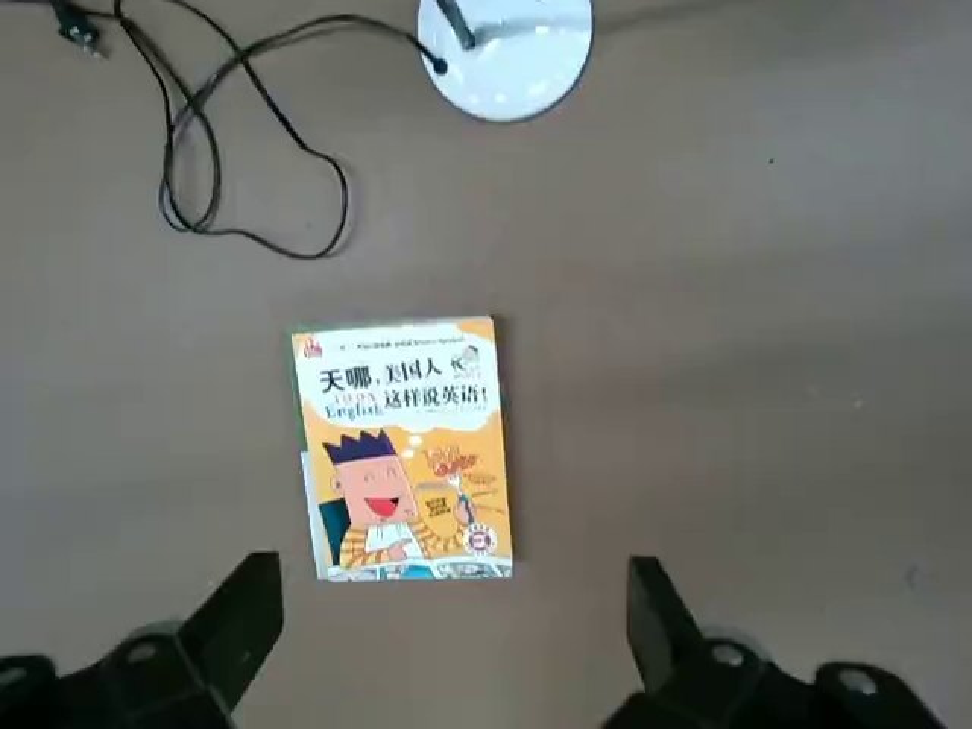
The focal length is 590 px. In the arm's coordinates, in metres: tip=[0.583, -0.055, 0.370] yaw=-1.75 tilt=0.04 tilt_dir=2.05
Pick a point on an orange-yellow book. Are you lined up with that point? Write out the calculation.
Orange-yellow book: at (403, 462)
Going straight down, the gripper lands at: (501, 364)
Gap right in the picture ≈ -0.088 m
Gap up in the picture ≈ -0.087 m
Picture right, in the arm's axes = (cos(yaw), sin(yaw)) = (cos(-1.75), sin(-1.75)) = (-0.178, -0.984)
Picture up, in the arm's axes = (-sin(yaw), cos(yaw)) = (0.984, -0.178)
Move = gap right · picture right + gap up · picture up = -0.088 · (-0.178, -0.984) + (-0.087) · (0.984, -0.178) = (-0.070, 0.102) m
Goal = tip + move = (0.583, -0.055) + (-0.070, 0.102) = (0.513, 0.047) m
Distance to move = √((-0.070)² + 0.102²) = 0.124 m
Lined up (within 0.02 m)? 0.124 ≥ 0.02, so no
